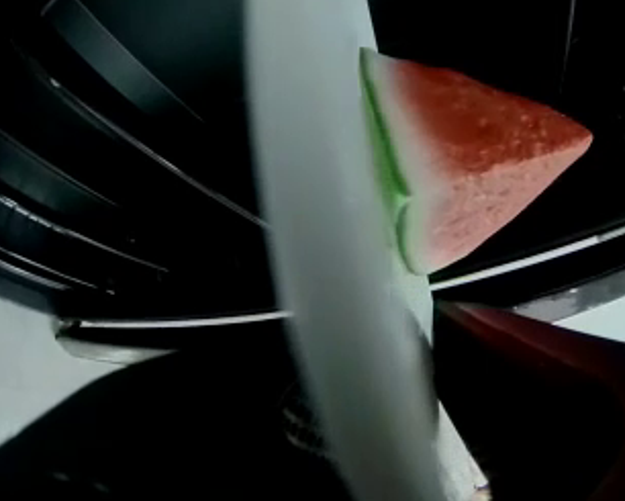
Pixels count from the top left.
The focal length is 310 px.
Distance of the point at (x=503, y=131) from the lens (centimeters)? 7.2 centimeters
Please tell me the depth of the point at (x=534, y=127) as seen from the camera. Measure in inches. 2.8 inches
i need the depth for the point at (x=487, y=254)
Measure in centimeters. 22.7 centimeters
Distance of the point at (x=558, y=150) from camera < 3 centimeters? no
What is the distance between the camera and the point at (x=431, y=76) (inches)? 3.2 inches
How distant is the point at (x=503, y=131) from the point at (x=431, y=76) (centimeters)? 3.0 centimeters
